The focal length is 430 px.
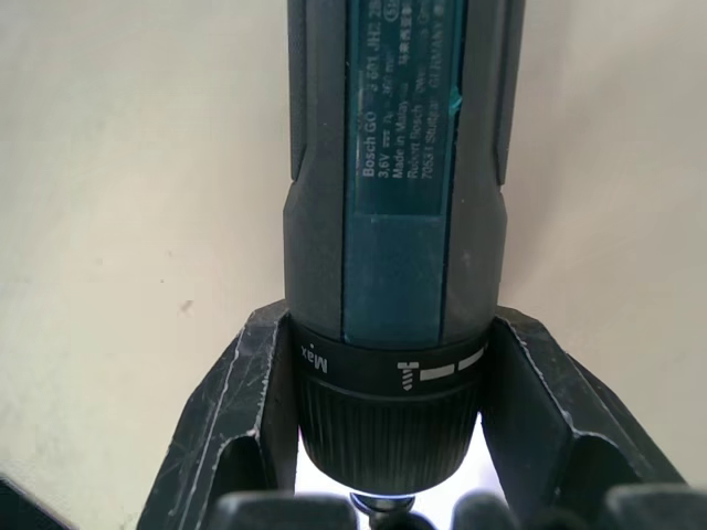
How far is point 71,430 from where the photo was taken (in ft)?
0.428

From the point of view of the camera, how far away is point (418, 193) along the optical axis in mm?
61

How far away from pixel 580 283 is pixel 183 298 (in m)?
0.096

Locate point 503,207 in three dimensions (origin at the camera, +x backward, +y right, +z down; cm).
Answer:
(-6.9, 2.4, -0.8)

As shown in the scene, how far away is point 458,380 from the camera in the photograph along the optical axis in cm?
7.3

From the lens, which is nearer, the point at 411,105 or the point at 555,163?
the point at 411,105

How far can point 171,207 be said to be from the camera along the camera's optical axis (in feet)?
0.366

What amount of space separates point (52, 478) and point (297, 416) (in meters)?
0.104

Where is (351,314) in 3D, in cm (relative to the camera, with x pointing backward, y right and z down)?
(-6.6, -0.1, 0.8)

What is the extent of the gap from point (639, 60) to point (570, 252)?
40mm

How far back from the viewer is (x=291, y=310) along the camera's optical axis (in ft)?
0.251

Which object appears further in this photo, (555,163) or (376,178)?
(555,163)

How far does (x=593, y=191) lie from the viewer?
0.087 meters

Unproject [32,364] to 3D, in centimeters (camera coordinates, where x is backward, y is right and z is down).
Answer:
(-13.0, -9.9, 3.2)

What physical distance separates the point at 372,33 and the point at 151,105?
75 millimetres

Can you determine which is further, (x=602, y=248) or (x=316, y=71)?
(x=602, y=248)

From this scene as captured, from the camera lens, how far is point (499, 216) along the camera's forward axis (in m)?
0.068

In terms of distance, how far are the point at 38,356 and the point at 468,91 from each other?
0.142m

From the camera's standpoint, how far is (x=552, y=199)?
8.8cm

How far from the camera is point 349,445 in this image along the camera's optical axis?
0.251 feet
